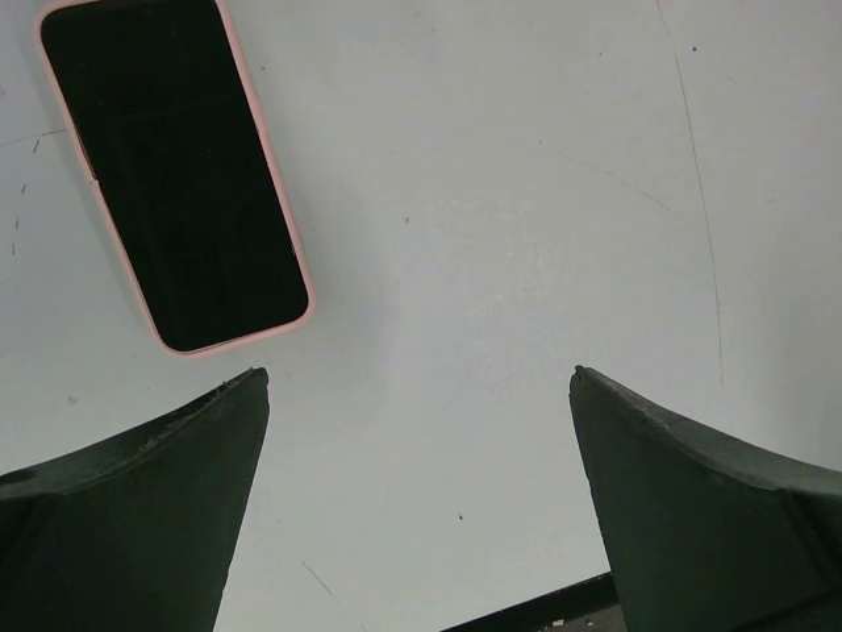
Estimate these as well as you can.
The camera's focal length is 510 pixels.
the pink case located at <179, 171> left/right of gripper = Left
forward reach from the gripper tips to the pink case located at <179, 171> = 0.104 metres
